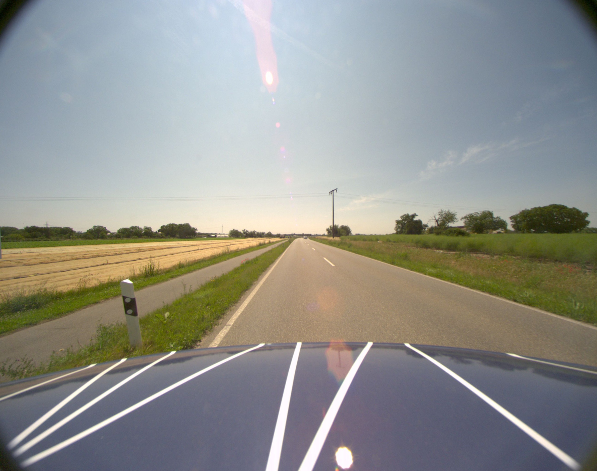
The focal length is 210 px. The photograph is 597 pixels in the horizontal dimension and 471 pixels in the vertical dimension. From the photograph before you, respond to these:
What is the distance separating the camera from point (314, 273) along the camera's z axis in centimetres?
919

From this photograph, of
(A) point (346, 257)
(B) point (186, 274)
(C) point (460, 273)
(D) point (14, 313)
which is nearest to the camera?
(D) point (14, 313)

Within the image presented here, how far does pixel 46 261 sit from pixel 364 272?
121 feet

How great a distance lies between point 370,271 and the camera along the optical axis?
9.54 m

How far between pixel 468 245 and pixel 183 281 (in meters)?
24.4

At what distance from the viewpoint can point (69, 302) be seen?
6868 millimetres

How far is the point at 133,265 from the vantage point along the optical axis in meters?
18.6

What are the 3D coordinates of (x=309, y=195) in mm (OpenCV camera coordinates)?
(2240, -9347, 46570)

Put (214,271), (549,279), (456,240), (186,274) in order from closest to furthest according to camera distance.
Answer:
1. (549,279)
2. (186,274)
3. (214,271)
4. (456,240)

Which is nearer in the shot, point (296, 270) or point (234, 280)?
point (234, 280)

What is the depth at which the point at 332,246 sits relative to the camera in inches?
1130

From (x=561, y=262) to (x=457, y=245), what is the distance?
10.3m

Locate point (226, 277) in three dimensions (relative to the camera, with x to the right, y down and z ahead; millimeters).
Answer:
(-3321, 1810, 9464)

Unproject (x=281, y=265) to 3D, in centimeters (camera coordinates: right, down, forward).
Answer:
(-104, 157, 1183)

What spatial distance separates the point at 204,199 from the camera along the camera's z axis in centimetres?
4112

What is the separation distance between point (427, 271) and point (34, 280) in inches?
869

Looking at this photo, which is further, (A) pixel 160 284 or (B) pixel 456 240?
(B) pixel 456 240

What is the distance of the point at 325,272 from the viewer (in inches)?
363

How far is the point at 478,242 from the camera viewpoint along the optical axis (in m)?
20.1

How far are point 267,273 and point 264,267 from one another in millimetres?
990

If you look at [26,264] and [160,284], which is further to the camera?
[26,264]

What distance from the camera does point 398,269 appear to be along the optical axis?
10.4m

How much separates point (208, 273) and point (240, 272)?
3398 millimetres
